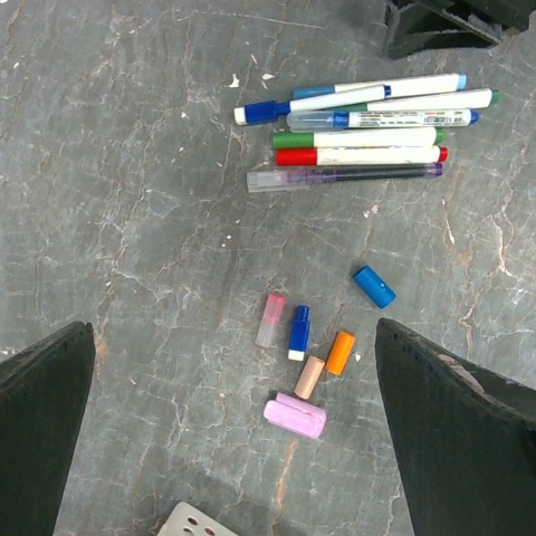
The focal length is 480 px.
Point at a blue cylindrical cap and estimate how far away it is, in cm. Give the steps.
Position in the image: (367, 278)
Edge pixels: (359, 270), (389, 303)
Span in pixels = √((389 − 359)² + (303 − 270)²) = 45 px
Physical span ≈ 3.2 cm
Distance from the camera = focal length × physical span ÷ span in pixels = 480 × 3.2 ÷ 45 = 34.1 cm
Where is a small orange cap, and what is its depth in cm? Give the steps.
Position in the image: (344, 341)
Edge pixels: (331, 372), (348, 333)
Span in pixels = √((348 − 331)² + (372 − 333)²) = 43 px
Physical span ≈ 3.1 cm
Distance from the camera = focal length × physical span ÷ span in pixels = 480 × 3.1 ÷ 43 = 34.6 cm
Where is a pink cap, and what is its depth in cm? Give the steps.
Position in the image: (292, 413)
Edge pixels: (267, 404), (323, 426)
Span in pixels = √((323 − 267)² + (426 − 404)²) = 60 px
Physical span ≈ 4.3 cm
Distance from the camera = focal length × physical span ÷ span in pixels = 480 × 4.3 ÷ 60 = 34.4 cm
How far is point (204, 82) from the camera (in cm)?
36.9
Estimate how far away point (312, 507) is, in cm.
36.6
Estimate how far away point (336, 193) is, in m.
0.360
